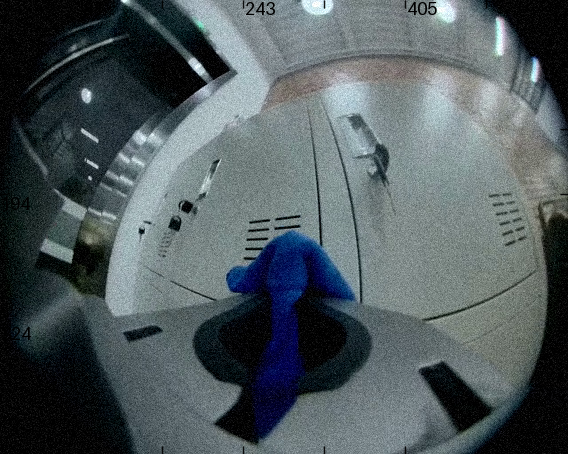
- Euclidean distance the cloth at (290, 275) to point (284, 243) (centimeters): 2
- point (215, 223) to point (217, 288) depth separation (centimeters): 5
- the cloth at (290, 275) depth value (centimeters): 9
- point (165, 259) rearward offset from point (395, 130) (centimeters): 10
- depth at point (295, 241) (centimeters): 9
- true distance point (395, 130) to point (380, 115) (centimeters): 4
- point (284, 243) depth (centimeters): 10
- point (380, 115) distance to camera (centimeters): 15
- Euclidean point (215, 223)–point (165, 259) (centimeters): 17
